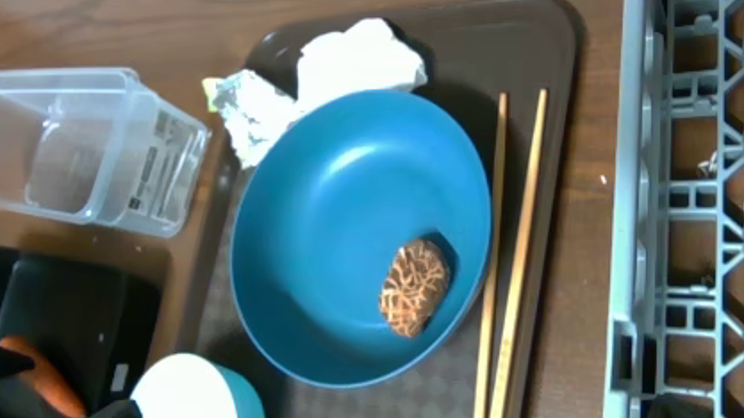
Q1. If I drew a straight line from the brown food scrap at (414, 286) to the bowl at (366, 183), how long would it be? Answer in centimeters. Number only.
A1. 10.4

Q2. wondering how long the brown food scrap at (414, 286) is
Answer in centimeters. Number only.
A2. 6.2

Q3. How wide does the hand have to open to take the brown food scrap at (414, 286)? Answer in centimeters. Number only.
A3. 3.8

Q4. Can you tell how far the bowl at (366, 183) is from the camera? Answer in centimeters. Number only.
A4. 44.3

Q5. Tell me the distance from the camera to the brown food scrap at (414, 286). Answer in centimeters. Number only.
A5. 37.8

